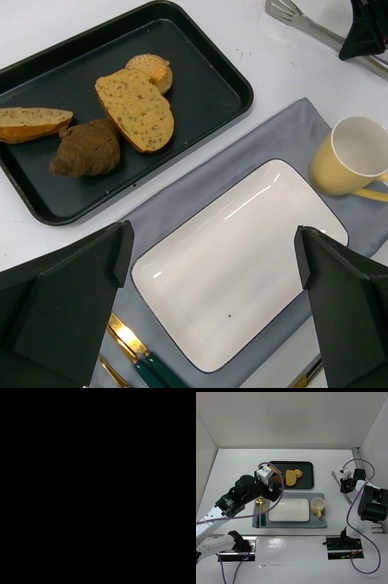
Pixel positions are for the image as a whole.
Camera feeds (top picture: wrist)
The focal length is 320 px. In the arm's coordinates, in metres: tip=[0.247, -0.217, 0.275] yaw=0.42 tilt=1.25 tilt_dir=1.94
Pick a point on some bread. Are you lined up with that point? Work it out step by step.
Bread: at (23, 123)
Where the gripper would land if lowered vertically: (191, 284)
Error right in the picture ≈ -0.218 m
Error up in the picture ≈ 0.186 m
Picture right, in the arm's axes = (cos(yaw), sin(yaw)) = (cos(0.42), sin(0.42)) = (0.913, 0.408)
Picture up, in the arm's axes = (-sin(yaw), cos(yaw)) = (-0.408, 0.913)
Move = error right × picture right + error up × picture up = -0.218 × (0.913, 0.408) + 0.186 × (-0.408, 0.913) = (-0.275, 0.081) m
New position = tip + move = (0.247, -0.217) + (-0.275, 0.081) = (-0.028, -0.136) m
Length of the move = √((-0.275)² + 0.081²) = 0.287 m
Lined up (within 0.02 m)? 0.287 ≥ 0.02, so no
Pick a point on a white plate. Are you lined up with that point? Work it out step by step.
White plate: at (241, 243)
Where the gripper would land if lowered vertically: (191, 284)
Error right in the picture ≈ 0.060 m
Error up in the picture ≈ 0.051 m
Picture right, in the arm's axes = (cos(yaw), sin(yaw)) = (cos(0.42), sin(0.42)) = (0.913, 0.408)
Picture up, in the arm's axes = (-sin(yaw), cos(yaw)) = (-0.408, 0.913)
Move = error right × picture right + error up × picture up = 0.060 × (0.913, 0.408) + 0.051 × (-0.408, 0.913) = (0.034, 0.071) m
New position = tip + move = (0.247, -0.217) + (0.034, 0.071) = (0.281, -0.146) m
Length of the move = √(0.034² + 0.071²) = 0.079 m
Lined up (within 0.02 m)? 0.079 ≥ 0.02, so no
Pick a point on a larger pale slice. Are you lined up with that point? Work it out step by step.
Larger pale slice: at (136, 109)
Where the gripper would land if lowered vertically: (191, 284)
Error right in the picture ≈ -0.082 m
Error up in the picture ≈ 0.216 m
Picture right, in the arm's axes = (cos(yaw), sin(yaw)) = (cos(0.42), sin(0.42)) = (0.913, 0.408)
Picture up, in the arm's axes = (-sin(yaw), cos(yaw)) = (-0.408, 0.913)
Move = error right × picture right + error up × picture up = -0.082 × (0.913, 0.408) + 0.216 × (-0.408, 0.913) = (-0.163, 0.164) m
New position = tip + move = (0.247, -0.217) + (-0.163, 0.164) = (0.084, -0.053) m
Length of the move = √((-0.163)² + 0.164²) = 0.231 m
Lined up (within 0.02 m)? 0.231 ≥ 0.02, so no
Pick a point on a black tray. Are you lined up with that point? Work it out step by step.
Black tray: at (209, 72)
Where the gripper would land if lowered vertically: (191, 284)
Error right in the picture ≈ 0.014 m
Error up in the picture ≈ 0.321 m
Picture right, in the arm's axes = (cos(yaw), sin(yaw)) = (cos(0.42), sin(0.42)) = (0.913, 0.408)
Picture up, in the arm's axes = (-sin(yaw), cos(yaw)) = (-0.408, 0.913)
Move = error right × picture right + error up × picture up = 0.014 × (0.913, 0.408) + 0.321 × (-0.408, 0.913) = (-0.118, 0.299) m
New position = tip + move = (0.247, -0.217) + (-0.118, 0.299) = (0.129, 0.082) m
Length of the move = √((-0.118)² + 0.299²) = 0.321 m
Lined up (within 0.02 m)? 0.321 ≥ 0.02, so no
